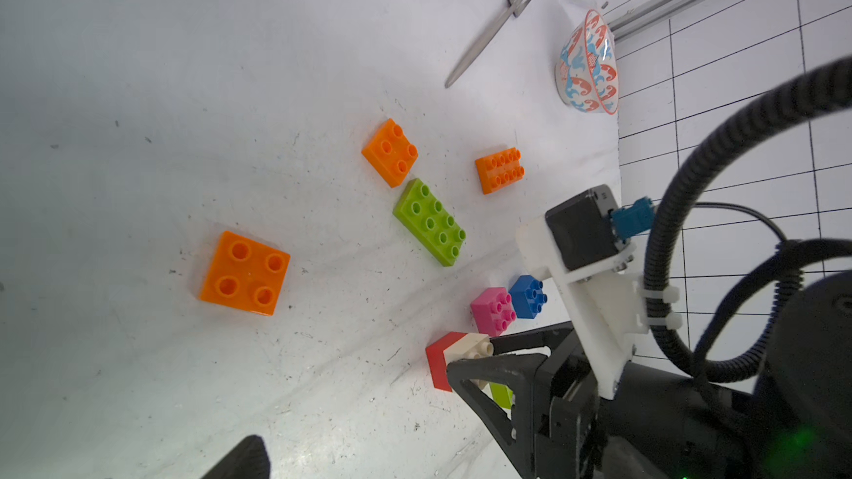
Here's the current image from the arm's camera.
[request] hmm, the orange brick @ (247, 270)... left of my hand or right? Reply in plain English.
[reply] Left, judging by the image.
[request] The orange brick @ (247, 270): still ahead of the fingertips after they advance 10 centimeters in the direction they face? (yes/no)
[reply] no
